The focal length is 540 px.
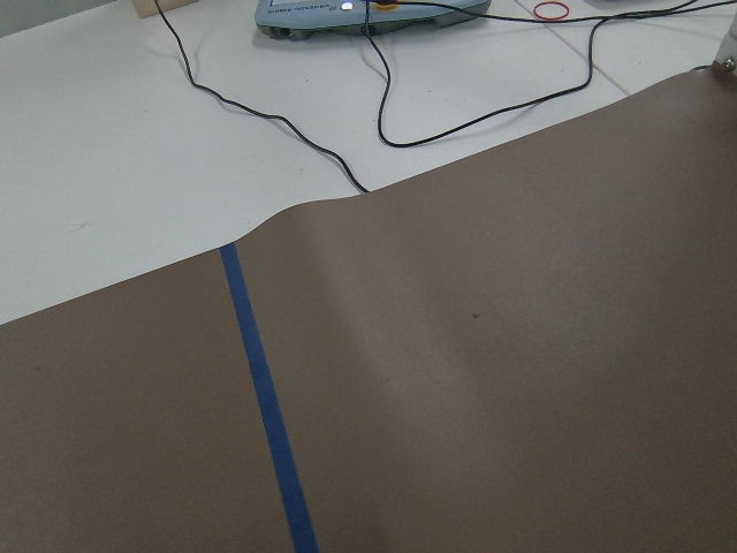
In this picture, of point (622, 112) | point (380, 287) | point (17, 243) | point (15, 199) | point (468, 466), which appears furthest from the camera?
point (15, 199)

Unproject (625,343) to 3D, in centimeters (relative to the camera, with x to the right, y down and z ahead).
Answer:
(13.0, 3.2, 27.0)

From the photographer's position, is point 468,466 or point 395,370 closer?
point 468,466

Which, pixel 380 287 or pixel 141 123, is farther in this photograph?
pixel 141 123

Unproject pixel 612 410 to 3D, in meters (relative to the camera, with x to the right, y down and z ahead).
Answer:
(0.114, 0.062, 0.251)

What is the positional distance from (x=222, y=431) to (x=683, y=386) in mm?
226

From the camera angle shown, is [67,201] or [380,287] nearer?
[380,287]

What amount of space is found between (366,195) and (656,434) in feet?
0.710

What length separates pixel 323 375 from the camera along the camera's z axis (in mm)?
283

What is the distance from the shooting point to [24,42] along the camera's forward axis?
2.607 feet

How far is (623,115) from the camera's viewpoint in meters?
0.368

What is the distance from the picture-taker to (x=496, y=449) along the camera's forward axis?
248 millimetres

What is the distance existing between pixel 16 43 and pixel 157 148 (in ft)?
1.341

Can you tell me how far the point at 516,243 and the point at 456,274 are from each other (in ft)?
0.137

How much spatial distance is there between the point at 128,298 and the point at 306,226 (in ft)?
0.394

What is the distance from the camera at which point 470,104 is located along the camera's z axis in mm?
568

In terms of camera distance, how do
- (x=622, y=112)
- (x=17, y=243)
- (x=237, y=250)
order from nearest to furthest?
1. (x=237, y=250)
2. (x=622, y=112)
3. (x=17, y=243)

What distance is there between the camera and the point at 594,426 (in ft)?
0.814

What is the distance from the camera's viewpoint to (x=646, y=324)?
27.5 cm

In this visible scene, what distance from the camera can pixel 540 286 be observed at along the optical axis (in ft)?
0.977

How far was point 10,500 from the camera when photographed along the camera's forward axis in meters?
0.266

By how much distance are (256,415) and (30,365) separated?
0.484 feet

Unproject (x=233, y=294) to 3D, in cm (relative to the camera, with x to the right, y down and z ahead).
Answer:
(-8.2, 0.9, 32.4)
